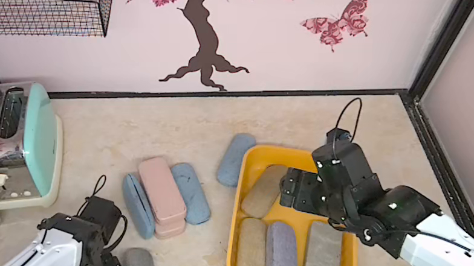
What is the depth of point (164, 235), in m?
0.946
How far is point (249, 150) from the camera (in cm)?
102.7
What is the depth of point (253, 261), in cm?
88.7
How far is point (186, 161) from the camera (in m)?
1.095
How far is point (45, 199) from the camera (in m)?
0.984
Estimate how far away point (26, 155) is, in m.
0.897
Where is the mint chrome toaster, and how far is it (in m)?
(7, 138), 0.896 m
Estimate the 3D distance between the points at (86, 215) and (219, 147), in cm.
47.6
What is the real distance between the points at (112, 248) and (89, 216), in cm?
8.5
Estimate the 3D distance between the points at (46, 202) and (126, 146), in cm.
24.5
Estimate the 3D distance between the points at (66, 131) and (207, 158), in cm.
38.3
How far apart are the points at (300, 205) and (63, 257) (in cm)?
37.7
